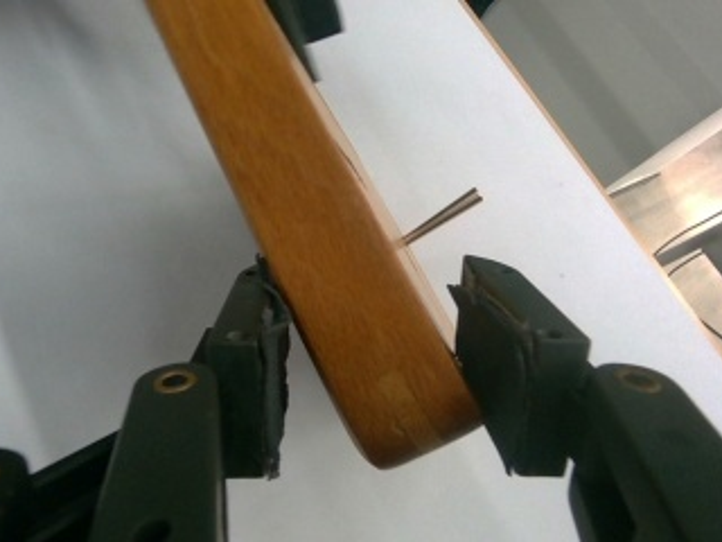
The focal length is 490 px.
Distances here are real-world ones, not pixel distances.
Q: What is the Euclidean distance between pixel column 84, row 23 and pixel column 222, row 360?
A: 0.240m
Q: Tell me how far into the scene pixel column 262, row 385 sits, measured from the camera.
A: 0.073m
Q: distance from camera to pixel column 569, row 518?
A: 0.241m
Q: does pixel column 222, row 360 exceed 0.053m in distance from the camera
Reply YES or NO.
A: YES
